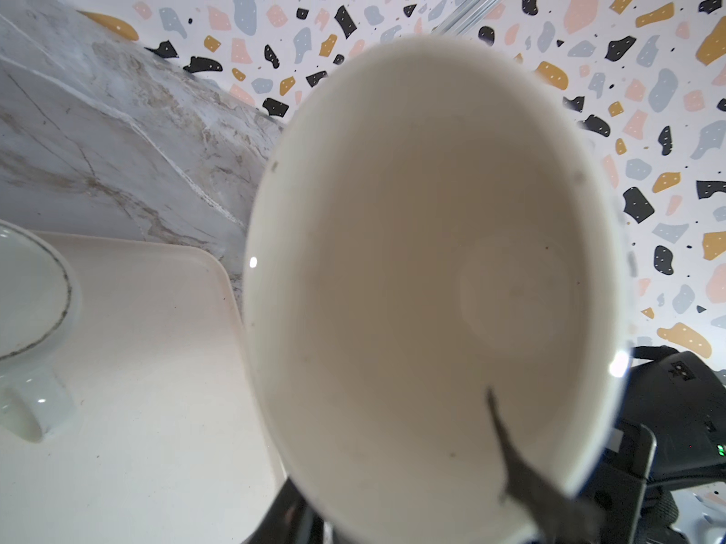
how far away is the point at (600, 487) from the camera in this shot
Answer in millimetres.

122

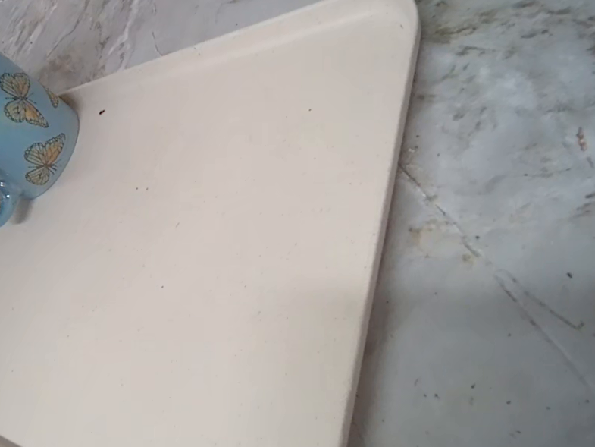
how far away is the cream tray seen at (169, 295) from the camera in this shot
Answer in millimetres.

275

